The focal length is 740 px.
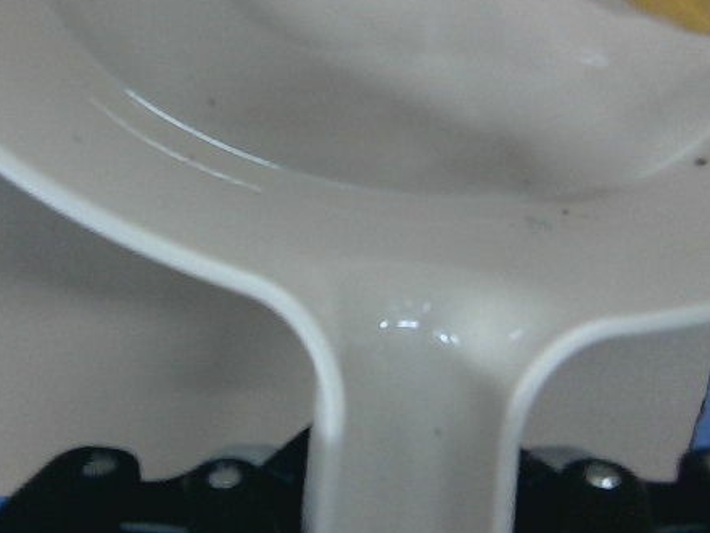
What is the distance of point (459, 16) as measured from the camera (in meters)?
0.170

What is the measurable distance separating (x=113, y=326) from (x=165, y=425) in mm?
34

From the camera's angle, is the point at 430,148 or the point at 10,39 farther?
the point at 430,148

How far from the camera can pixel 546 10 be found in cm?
17.0

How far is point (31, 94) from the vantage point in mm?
154

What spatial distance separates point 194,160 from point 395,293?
2.90 inches

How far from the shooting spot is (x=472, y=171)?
0.187 meters

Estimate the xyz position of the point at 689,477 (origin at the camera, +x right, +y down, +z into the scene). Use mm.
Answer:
(44, 28, 100)

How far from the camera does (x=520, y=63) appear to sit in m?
0.175

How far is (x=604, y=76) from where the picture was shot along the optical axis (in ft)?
0.583

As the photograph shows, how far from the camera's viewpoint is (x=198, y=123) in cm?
17.7

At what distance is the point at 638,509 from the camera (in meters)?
0.096

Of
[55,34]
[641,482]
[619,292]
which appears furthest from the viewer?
[55,34]

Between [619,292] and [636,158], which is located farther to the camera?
[636,158]

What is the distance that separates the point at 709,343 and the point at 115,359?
17.3 centimetres

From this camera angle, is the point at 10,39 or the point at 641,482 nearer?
the point at 641,482

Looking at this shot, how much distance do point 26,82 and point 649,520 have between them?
14.1cm

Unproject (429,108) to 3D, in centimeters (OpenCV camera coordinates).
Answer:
(1.8, -3.8, 18.0)

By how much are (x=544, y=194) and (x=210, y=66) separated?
0.288 feet

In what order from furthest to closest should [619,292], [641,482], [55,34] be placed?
[55,34]
[619,292]
[641,482]

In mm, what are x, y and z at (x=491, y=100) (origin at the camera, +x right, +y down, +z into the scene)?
(33, -40, 179)

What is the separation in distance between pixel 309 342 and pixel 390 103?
7.7 cm

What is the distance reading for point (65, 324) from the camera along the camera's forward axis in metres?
0.206
